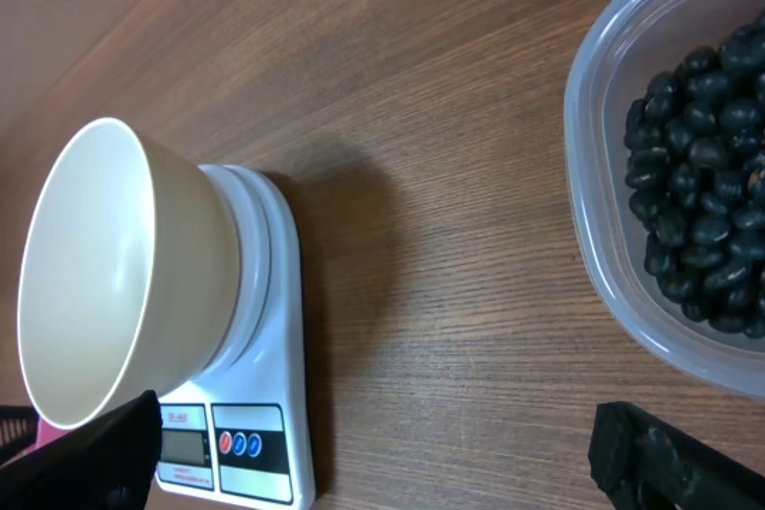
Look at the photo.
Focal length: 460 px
Q1. What advance is still needed to bring the fingertips level with the white scale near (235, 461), in mm? A rough figure will do. Write numbers in words.
A1. One hundred twenty-eight millimetres.

Q2. In the image seen by the wrist camera, must the arm shift upward or downward to aim at the white scale?
A2. Down.

Q3. If the gripper were to line up with the white scale, would it shift left or right?
A3. Left.

